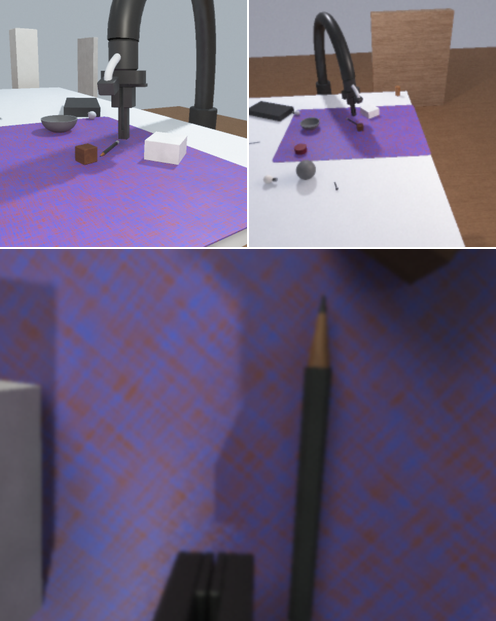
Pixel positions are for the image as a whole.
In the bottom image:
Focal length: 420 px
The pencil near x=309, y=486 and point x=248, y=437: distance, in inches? ~0.8 inches
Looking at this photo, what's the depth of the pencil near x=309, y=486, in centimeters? The depth is 11.1 centimeters.
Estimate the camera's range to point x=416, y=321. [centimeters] Roughly 10.9 centimeters.
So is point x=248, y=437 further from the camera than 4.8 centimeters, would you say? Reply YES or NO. YES
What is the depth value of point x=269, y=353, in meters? I'd estimate 0.113 meters.
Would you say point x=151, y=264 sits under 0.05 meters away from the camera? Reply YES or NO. NO
